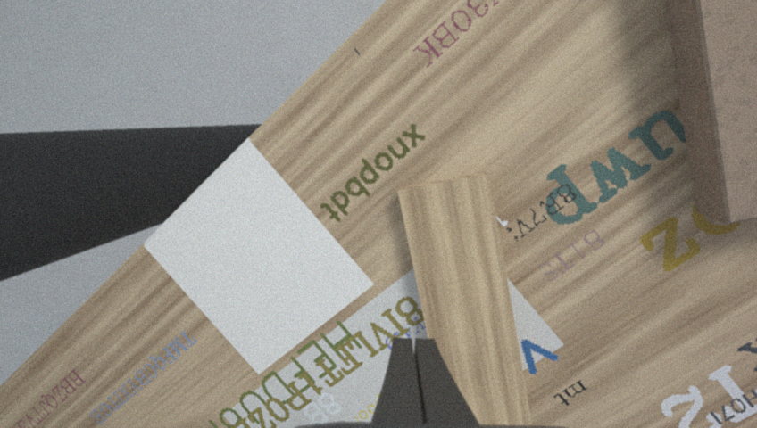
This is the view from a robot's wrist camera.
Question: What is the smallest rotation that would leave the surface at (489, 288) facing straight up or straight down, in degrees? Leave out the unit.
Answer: 0

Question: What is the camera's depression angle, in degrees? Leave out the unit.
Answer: 74

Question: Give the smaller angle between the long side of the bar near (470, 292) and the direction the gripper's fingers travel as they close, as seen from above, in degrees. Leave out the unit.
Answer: 76

